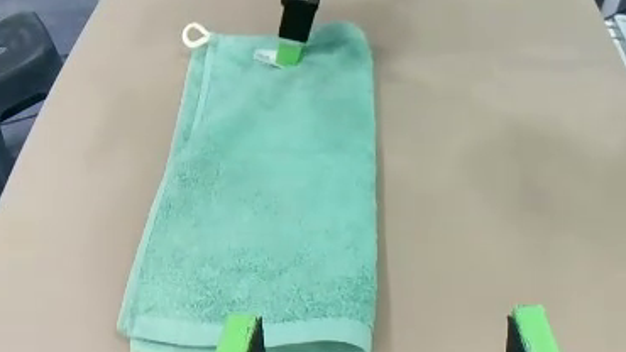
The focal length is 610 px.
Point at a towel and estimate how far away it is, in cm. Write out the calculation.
Location: (261, 222)
Opposite edges: (158, 193), (374, 193)
Size in pixels = 374 − 158 = 216 px
Physical size ≈ 17.4 cm
Distance = focal length × physical size / size in pixels = 610 × 17.4 / 216 = 49.1 cm
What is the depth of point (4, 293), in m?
0.40
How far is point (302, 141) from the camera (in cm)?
52.0
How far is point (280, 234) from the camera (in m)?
0.46
